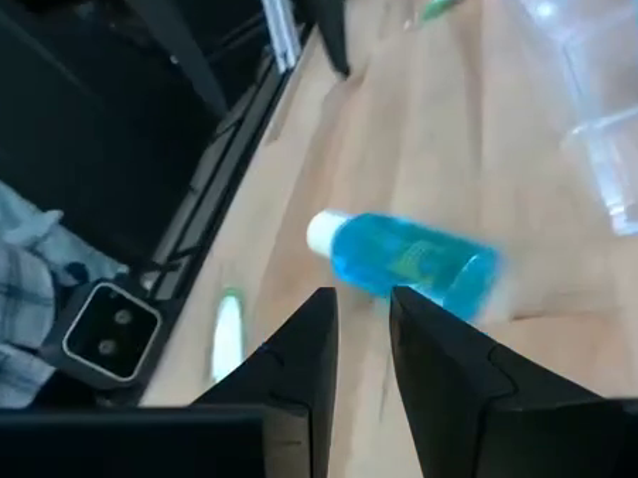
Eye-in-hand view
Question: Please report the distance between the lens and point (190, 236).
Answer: 2.35 m

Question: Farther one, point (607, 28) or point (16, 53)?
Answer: point (16, 53)

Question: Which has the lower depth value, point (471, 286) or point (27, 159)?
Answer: point (471, 286)

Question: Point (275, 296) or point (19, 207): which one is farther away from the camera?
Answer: point (19, 207)

